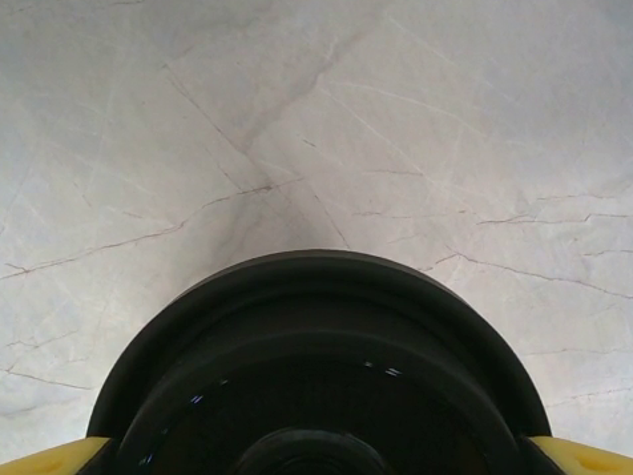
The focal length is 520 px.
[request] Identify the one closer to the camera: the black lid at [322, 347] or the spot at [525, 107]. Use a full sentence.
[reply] Depth-wise, of the black lid at [322, 347] and the spot at [525, 107], the nearer is the black lid at [322, 347].
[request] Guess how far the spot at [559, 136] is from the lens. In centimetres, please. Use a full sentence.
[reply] The spot at [559, 136] has a depth from the camera of 22.0 cm.
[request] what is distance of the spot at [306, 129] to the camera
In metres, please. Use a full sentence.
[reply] The spot at [306, 129] sits 0.205 m from the camera.
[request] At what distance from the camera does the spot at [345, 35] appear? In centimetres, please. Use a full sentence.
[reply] From the lens, the spot at [345, 35] is about 20.4 cm away.
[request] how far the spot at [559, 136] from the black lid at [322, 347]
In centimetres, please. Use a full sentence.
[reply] A string stretched from the spot at [559, 136] to the black lid at [322, 347] would measure 18.3 cm.
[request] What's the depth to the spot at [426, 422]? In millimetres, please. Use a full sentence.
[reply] Relative to the camera, the spot at [426, 422] sits at a depth of 82 mm.
